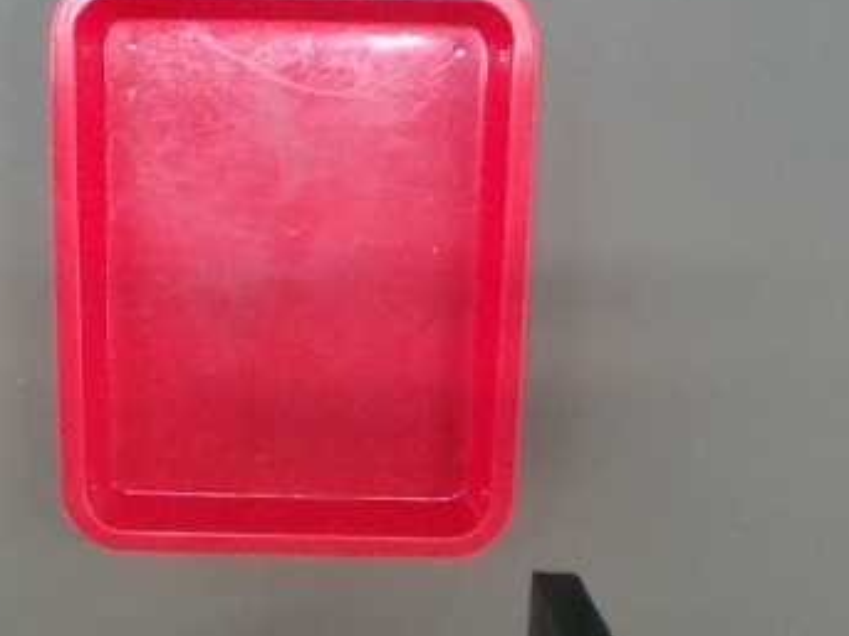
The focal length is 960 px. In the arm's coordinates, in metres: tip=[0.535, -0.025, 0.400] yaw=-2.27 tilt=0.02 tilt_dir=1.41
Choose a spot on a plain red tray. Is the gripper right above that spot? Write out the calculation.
Plain red tray: at (295, 154)
Going straight down, the gripper lands at: (310, 256)
Gap right in the image ~ -0.008 m
Gap up in the image ~ 0.060 m
Image right, in the arm's axes = (cos(yaw), sin(yaw)) = (cos(-2.27), sin(-2.27)) = (-0.644, -0.765)
Image up, in the arm's axes = (-sin(yaw), cos(yaw)) = (0.765, -0.644)
Move = gap right * image right + gap up * image up = -0.008 * (-0.644, -0.765) + 0.060 * (0.765, -0.644) = (0.051, -0.033) m
Target = tip + move = (0.535, -0.025) + (0.051, -0.033) = (0.586, -0.058) m
Length of the move = sqrt(0.051**2 + (-0.033)**2) = 0.061 m
Lined up (within 0.02 m)? 0.061 >= 0.02, so no
